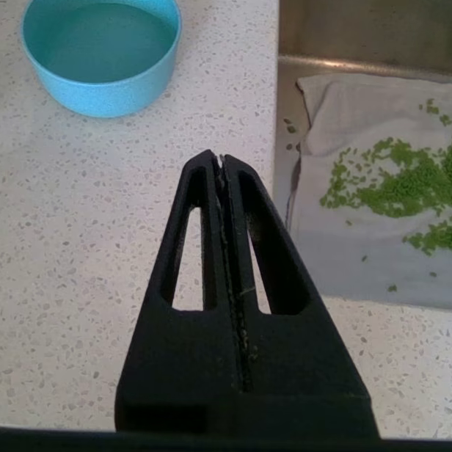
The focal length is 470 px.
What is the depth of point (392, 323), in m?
0.31
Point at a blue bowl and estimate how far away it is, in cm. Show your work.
Location: (102, 21)
Edge pixels: (23, 42), (177, 42)
Span in the image = 177 - 23 = 154 px
Actual span: about 11.5 cm
Distance from the camera = focal length * actual span / span in the image = 470 * 11.5 / 154 = 35.1 cm
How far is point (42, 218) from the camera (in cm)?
33.7
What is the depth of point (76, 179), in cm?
34.9
